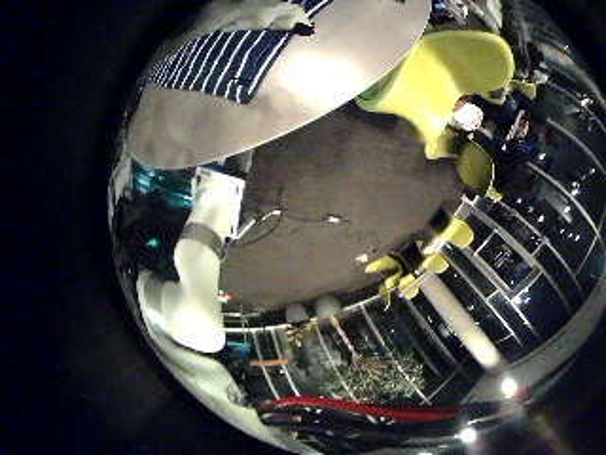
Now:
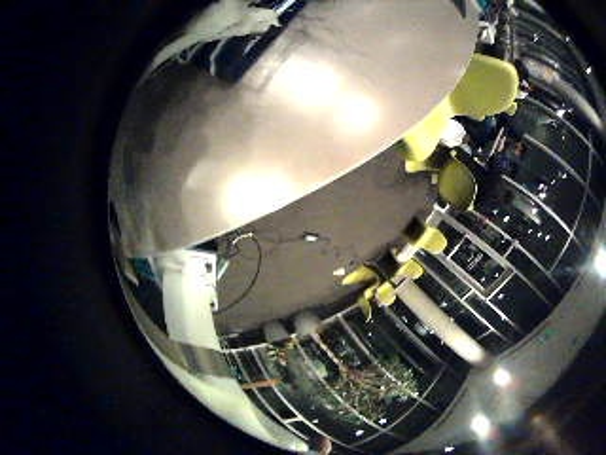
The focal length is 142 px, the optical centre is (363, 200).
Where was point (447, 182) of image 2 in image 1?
[466, 167]
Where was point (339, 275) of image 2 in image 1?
[362, 262]
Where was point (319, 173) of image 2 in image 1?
[299, 117]
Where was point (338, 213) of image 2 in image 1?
[358, 197]
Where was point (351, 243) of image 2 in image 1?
[374, 229]
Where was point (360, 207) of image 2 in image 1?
[381, 193]
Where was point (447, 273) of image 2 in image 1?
[474, 271]
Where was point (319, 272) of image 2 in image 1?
[341, 256]
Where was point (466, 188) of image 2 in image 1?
[484, 171]
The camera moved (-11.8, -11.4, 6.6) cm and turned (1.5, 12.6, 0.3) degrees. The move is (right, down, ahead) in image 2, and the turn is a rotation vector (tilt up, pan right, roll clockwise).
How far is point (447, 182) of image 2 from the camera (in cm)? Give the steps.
In image 1: (466, 167)
Lens distortion: too large to triangulate
Depth: about 120.3 cm
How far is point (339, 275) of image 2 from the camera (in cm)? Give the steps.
In image 1: (362, 262)
Lens distortion: too large to triangulate
Depth: about 211.9 cm
